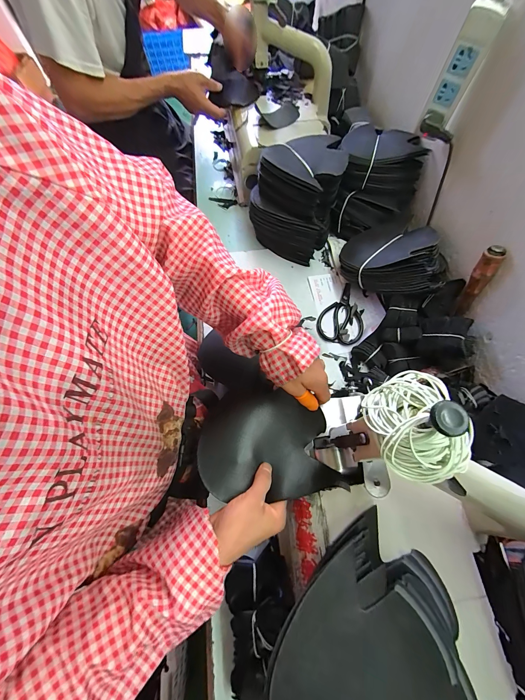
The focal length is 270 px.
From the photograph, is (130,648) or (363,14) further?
(363,14)

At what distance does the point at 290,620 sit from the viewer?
270mm

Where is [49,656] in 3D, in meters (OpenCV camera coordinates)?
(-0.174, 0.250, 0.226)

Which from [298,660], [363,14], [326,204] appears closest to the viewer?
[298,660]

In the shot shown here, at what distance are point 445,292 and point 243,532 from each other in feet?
1.846

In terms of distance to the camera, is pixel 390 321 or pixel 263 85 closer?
pixel 390 321

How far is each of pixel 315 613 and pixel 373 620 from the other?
0.193ft

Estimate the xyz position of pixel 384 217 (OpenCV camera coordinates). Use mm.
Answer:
(280, -305, 611)

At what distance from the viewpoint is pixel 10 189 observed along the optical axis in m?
0.183

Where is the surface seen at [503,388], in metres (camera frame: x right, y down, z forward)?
(0.424, 0.067, 0.460)

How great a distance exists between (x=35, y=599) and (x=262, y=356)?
0.291m

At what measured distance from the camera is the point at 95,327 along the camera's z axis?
24.5cm

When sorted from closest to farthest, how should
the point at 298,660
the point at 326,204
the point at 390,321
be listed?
the point at 298,660 < the point at 390,321 < the point at 326,204

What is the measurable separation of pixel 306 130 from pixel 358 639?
2.947 feet

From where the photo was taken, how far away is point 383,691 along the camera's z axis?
0.246 metres

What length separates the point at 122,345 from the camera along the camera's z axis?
280 mm

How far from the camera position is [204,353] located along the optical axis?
580mm

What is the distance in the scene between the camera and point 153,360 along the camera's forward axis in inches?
12.76

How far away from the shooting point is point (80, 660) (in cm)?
22.3

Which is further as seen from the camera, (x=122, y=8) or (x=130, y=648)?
(x=122, y=8)

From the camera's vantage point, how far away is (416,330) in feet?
1.688

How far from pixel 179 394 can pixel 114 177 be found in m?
0.239

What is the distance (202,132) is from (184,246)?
801mm
